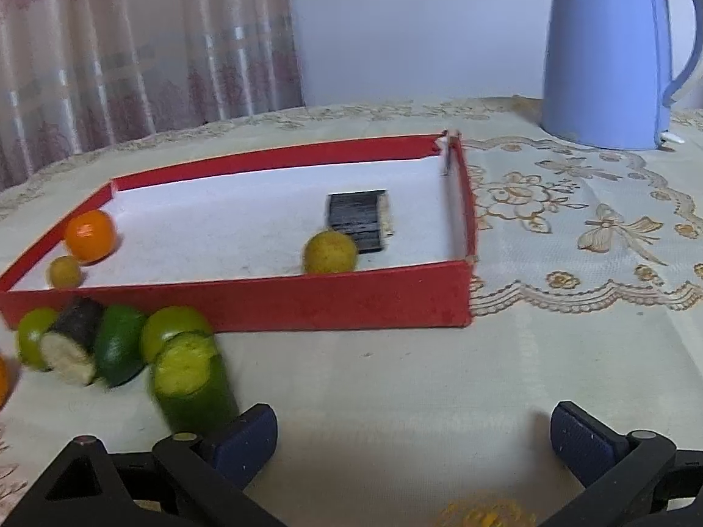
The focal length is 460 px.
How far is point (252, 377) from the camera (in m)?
0.189
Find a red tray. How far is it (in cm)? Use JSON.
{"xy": [297, 308], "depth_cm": 20.1}
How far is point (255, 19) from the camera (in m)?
1.103
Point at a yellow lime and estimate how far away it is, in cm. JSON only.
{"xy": [331, 253], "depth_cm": 22.7}
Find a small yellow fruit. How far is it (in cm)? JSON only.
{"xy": [65, 271], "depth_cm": 24.2}
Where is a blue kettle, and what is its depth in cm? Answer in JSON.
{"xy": [620, 46], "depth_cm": 37.5}
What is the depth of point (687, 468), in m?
0.080
